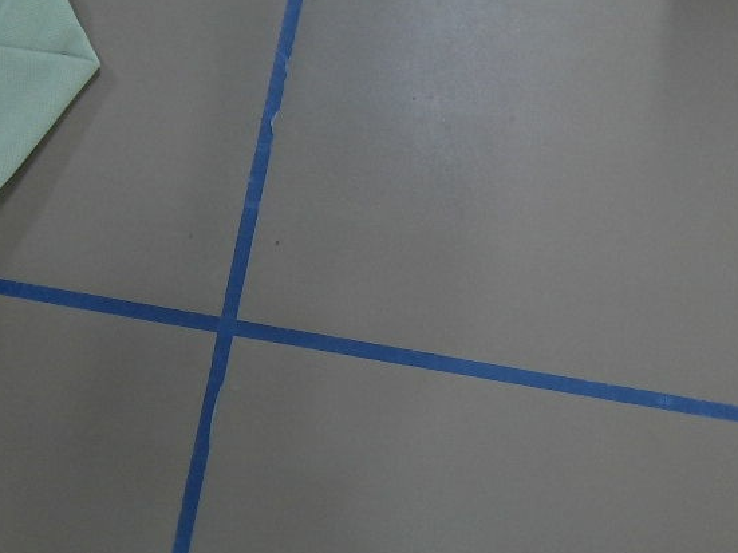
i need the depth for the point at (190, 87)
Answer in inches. 15.9 inches.
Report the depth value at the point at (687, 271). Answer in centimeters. 40.1 centimeters.
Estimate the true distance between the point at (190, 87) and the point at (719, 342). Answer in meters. 0.379 meters.
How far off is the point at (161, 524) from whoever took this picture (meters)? 0.372 meters.
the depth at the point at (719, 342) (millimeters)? 396 millimeters.
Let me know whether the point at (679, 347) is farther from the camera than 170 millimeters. Yes.
